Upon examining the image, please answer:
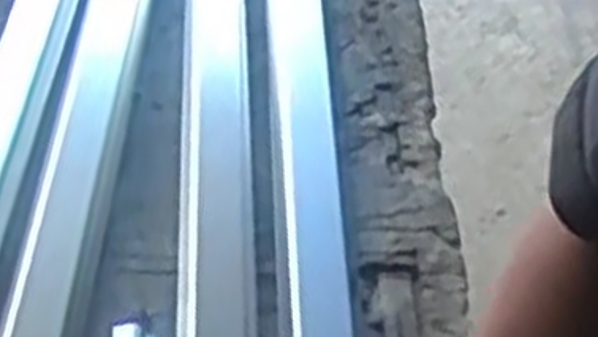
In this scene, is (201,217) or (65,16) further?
(65,16)

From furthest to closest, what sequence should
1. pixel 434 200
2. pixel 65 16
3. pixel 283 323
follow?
pixel 65 16 > pixel 434 200 > pixel 283 323

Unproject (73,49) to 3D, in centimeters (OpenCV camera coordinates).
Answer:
(-15.2, -8.0, 83.4)

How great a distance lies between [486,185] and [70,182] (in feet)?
3.956

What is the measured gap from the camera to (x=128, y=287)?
0.702 meters

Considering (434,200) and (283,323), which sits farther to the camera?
(434,200)

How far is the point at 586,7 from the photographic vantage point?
86.99 inches

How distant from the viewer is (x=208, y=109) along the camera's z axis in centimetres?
80.9

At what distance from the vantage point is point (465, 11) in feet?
7.178

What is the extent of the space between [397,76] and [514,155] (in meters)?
1.114

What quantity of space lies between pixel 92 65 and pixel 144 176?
0.108 m

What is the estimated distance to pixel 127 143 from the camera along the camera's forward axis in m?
0.780

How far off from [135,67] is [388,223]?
0.201 metres

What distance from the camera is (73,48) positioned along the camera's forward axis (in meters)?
0.834

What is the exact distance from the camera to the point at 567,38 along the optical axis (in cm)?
216.5

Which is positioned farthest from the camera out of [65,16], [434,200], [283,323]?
[65,16]

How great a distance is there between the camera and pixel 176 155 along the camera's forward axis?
772mm

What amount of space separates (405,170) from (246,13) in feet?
0.594

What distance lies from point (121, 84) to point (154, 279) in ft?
0.504

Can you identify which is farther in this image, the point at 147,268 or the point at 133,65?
the point at 133,65

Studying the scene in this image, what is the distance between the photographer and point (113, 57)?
0.836 meters

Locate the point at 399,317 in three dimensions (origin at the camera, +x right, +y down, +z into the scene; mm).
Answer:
(56, 82, 704)

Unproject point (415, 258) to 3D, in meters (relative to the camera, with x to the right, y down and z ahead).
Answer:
(0.067, 0.052, 0.734)
